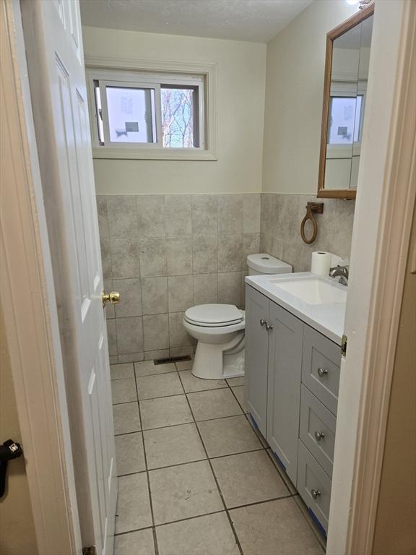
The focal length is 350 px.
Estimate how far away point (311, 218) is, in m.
2.105
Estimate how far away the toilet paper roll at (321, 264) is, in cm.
197.3
